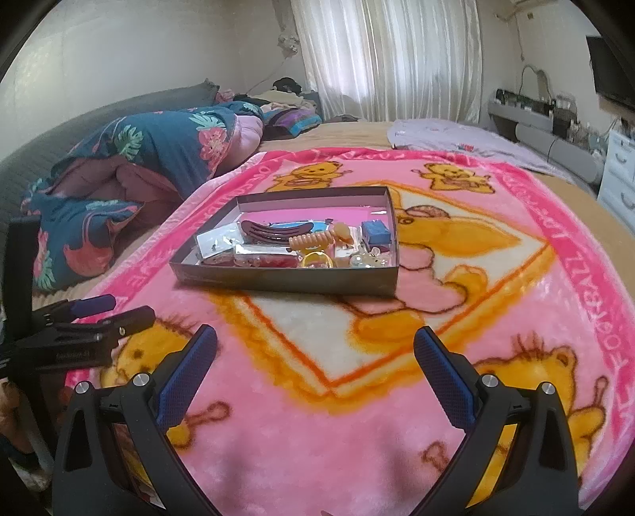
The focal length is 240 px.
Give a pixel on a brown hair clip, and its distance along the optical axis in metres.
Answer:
[274, 231], 0.352 metres

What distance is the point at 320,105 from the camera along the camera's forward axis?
2298mm

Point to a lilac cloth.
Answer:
(457, 139)

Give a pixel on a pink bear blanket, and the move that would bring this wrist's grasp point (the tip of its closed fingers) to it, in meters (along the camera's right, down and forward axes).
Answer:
[318,417], offset (0.001, 0.080, 0.025)

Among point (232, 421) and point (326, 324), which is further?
point (326, 324)

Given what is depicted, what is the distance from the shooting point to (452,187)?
455 millimetres

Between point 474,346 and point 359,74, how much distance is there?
281.5 centimetres

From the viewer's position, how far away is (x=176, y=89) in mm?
1377

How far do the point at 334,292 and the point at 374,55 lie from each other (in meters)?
2.772

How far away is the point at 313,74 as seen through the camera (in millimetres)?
2142

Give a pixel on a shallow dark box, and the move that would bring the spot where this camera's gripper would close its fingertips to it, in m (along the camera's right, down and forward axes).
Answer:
(286,278), offset (-0.032, -0.018, 0.131)

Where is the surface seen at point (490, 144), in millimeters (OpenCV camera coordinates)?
(761, -504, 763)

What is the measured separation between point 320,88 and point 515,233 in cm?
271.9

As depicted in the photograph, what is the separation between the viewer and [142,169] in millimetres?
490

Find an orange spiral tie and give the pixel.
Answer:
(310, 240)

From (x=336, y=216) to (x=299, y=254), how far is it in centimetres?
14.3

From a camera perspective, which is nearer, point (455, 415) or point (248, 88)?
point (455, 415)

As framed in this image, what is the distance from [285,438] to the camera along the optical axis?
0.467 feet

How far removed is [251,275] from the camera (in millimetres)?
269

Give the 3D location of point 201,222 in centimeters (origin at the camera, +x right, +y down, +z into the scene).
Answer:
(-24.9, -8.4, 49.0)

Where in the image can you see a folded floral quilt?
(131, 175)

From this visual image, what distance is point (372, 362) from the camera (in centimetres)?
18.9

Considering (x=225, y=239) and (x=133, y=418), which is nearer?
(x=133, y=418)
